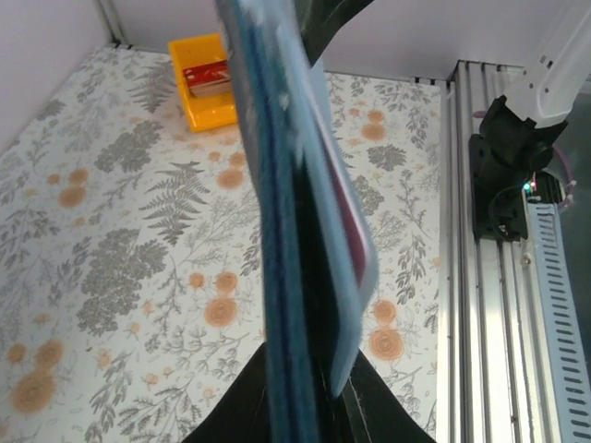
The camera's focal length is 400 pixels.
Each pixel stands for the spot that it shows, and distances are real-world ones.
distance between the spot at column 539, row 175 and the spot at column 13, row 305: 76.0 cm.
closer: the spot at column 587, row 315 or the spot at column 539, row 175: The spot at column 587, row 315.
the spot at column 154, row 233 distance to camera: 56.4 cm.
the spot at column 250, row 389 camera depth: 6.8 cm.
estimated depth of the spot at column 13, row 305: 50.6 cm.
